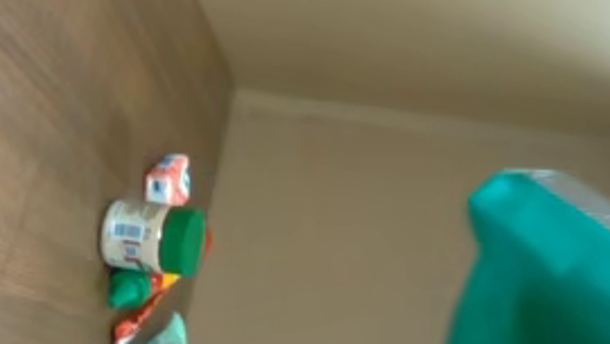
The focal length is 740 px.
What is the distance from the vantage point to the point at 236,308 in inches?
40.42

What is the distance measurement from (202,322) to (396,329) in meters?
0.27

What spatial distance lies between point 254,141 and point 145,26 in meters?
0.38

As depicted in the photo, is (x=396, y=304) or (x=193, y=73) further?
(x=396, y=304)

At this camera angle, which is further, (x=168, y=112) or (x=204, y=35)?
(x=204, y=35)

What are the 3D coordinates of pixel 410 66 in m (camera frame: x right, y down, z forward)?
(0.133, -0.130, 0.919)

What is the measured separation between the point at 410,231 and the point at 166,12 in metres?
0.44

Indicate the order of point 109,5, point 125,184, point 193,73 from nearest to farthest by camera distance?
point 109,5
point 125,184
point 193,73

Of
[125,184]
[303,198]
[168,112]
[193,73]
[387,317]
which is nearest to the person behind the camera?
[125,184]

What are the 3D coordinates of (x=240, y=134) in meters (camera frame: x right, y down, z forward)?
(-0.093, -0.054, 1.105)

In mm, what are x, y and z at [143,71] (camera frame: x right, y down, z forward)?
(-158, -99, 749)

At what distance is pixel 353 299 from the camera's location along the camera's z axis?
3.282 feet

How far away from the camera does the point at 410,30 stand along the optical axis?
837mm

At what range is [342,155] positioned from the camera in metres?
1.07

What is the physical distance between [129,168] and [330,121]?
0.40 meters

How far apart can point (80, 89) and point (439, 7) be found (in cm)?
37.9

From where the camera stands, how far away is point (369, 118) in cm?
107.2

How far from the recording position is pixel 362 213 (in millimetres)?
1035

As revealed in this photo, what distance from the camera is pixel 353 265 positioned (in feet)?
3.33

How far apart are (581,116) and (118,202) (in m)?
0.59

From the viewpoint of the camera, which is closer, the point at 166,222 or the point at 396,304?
the point at 166,222

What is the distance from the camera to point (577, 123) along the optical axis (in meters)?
0.96

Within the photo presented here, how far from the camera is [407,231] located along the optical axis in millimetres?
1012
